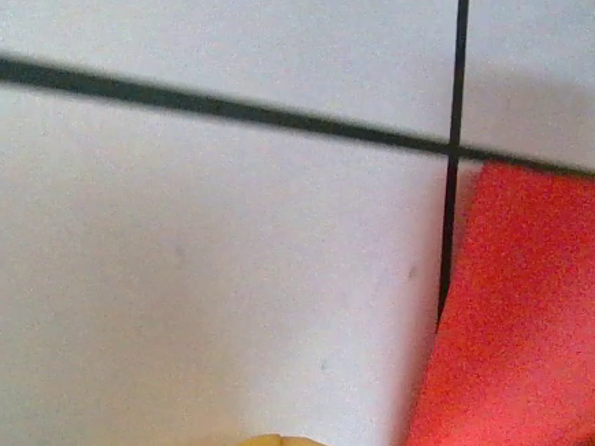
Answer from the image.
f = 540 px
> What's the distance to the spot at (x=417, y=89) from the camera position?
Roughly 12.0 centimeters from the viewpoint.
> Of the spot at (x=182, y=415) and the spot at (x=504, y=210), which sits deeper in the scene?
It's the spot at (x=504, y=210).
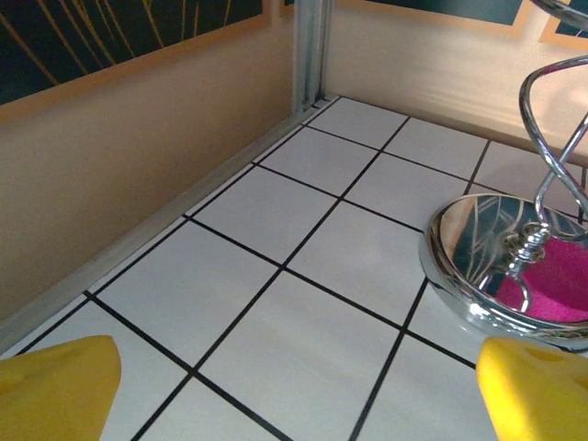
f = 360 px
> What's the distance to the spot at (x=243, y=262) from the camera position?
Roughly 28.9 centimeters from the viewpoint.
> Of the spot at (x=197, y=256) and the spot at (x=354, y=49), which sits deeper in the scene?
It's the spot at (x=354, y=49).
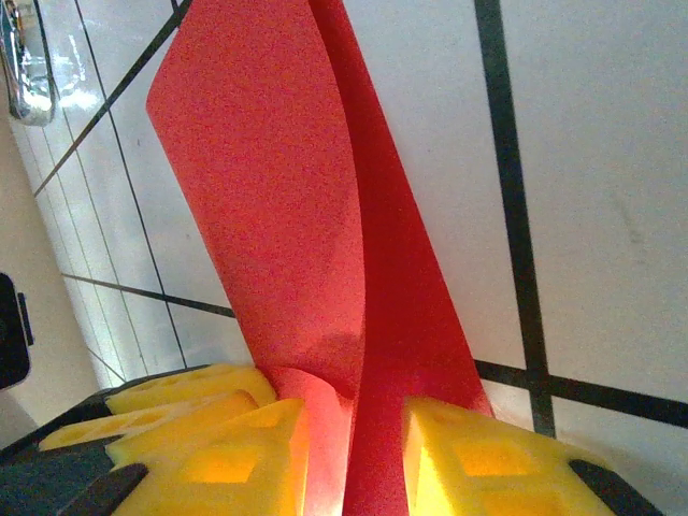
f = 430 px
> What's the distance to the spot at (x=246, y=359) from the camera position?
Roughly 16.7 centimeters from the viewpoint.
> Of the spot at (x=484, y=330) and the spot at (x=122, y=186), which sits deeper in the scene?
It's the spot at (x=122, y=186).
